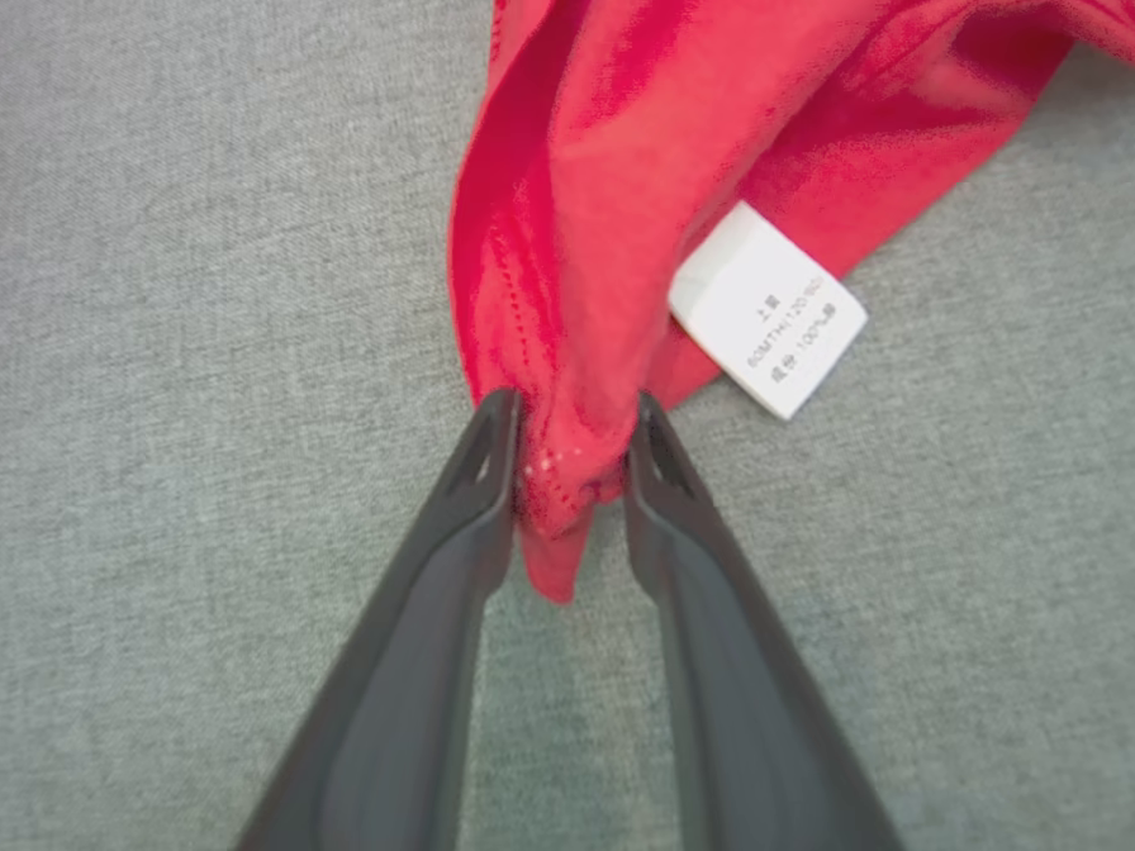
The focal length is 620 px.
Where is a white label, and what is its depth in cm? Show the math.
Pixel: (767, 308)
Opposite edges: (717, 364), (808, 257)
Apparent span = √((808 − 717)² + (364 − 257)²) = 140 px
Physical span ≈ 2.6 cm
Distance from the camera = focal length × physical span ÷ apparent span = 620 × 2.6 ÷ 140 = 11.5 cm
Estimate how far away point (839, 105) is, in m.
0.113
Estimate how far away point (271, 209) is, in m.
0.135
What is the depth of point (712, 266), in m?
0.109
